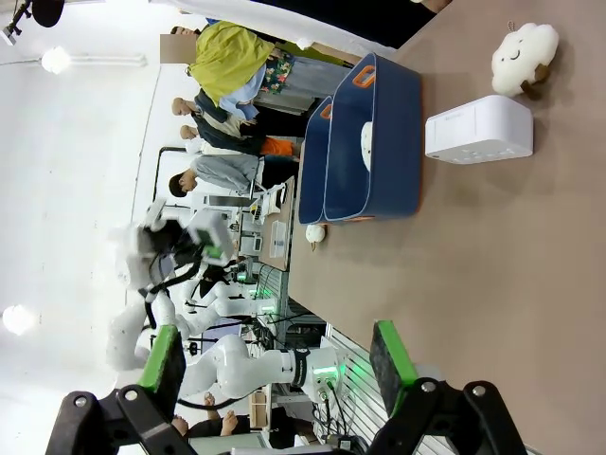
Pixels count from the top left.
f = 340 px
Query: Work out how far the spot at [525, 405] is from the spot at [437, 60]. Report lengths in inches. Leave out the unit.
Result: 19.9
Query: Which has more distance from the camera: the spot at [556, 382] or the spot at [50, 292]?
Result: spot at [50, 292]
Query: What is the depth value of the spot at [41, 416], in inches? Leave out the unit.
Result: 143.6
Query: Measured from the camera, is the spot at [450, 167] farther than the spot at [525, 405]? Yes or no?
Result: yes
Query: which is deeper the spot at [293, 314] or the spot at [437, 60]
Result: spot at [293, 314]
